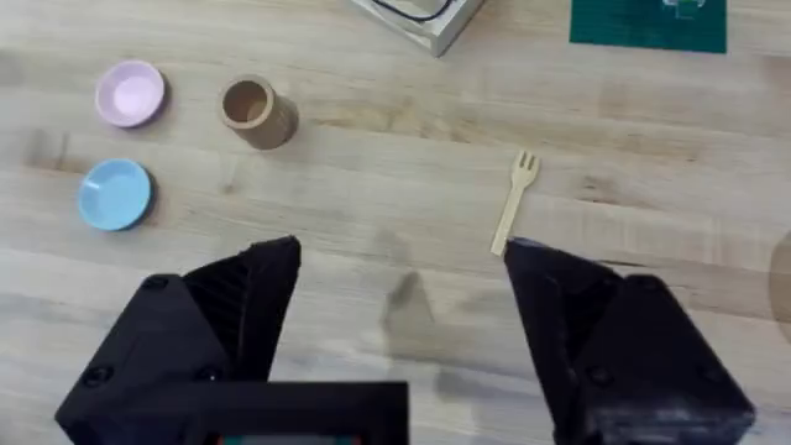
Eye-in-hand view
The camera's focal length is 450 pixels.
* **the pink plate camera range:** 51.0 cm
* **the pink plate measured width:** 8.3 cm
* **estimated 3D distance, the pink plate @ (129, 94) to the container @ (253, 114):** 16.0 cm
